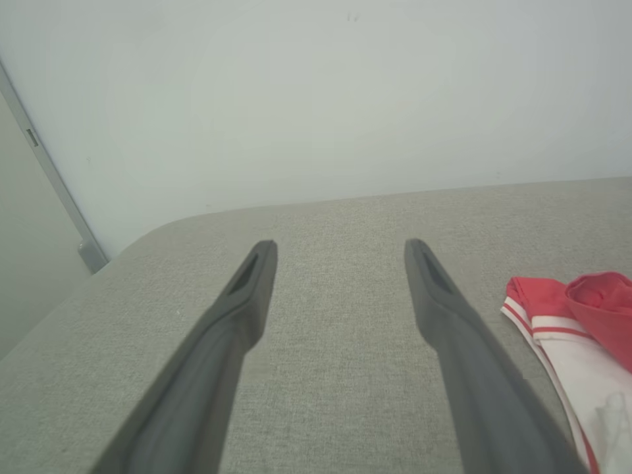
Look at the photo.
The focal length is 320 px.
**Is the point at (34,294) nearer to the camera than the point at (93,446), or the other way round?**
point at (93,446)

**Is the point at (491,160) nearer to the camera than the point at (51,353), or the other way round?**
point at (51,353)

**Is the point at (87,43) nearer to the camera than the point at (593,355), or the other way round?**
point at (593,355)

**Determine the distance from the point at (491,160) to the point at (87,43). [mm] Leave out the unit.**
818

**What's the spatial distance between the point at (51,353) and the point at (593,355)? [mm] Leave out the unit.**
453

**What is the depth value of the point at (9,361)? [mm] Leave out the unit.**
338

